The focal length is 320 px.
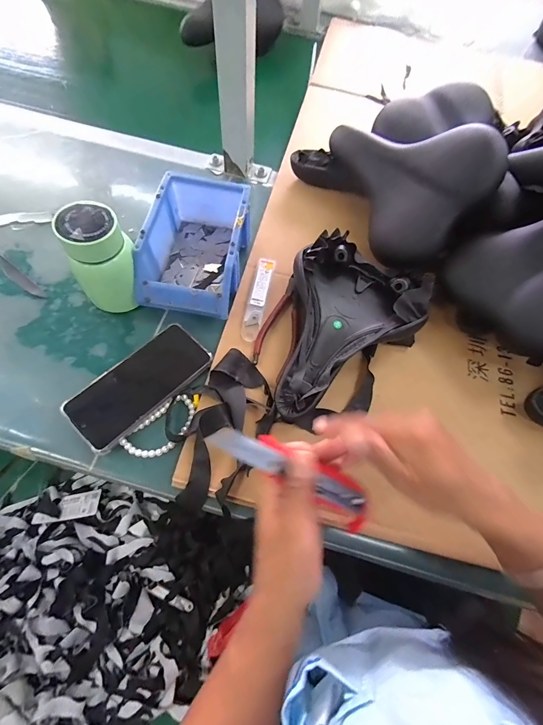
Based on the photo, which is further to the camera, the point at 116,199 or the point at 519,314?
the point at 116,199

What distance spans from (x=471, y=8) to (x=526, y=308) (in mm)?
986

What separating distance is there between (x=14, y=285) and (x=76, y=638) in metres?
0.858

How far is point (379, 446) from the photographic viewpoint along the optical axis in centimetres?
23.5

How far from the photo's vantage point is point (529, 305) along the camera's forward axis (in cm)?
35.9

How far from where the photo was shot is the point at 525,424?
15.55 inches

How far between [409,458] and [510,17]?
1211 millimetres

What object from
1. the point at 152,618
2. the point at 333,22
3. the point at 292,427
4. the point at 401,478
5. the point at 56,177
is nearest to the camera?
the point at 401,478

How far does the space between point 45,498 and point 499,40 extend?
5.713 ft

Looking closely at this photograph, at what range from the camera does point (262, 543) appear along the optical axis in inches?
9.83

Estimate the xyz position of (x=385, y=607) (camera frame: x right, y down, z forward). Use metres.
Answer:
(0.160, 0.343, 0.447)

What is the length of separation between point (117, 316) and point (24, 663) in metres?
0.909

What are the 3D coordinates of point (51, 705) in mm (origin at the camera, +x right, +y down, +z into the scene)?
(-515, 803, 747)

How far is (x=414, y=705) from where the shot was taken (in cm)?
17.5

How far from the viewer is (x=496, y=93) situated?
709mm

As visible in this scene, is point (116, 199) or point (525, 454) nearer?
point (525, 454)

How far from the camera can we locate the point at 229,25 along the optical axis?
384mm

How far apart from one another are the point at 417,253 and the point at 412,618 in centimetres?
48.8

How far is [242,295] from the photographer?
43.7 centimetres

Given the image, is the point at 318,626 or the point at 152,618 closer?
the point at 318,626

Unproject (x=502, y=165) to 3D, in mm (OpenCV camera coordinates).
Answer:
(259, -220, 362)

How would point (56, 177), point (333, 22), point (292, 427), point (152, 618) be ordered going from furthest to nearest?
point (152, 618) → point (333, 22) → point (56, 177) → point (292, 427)

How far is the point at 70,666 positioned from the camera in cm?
78.0
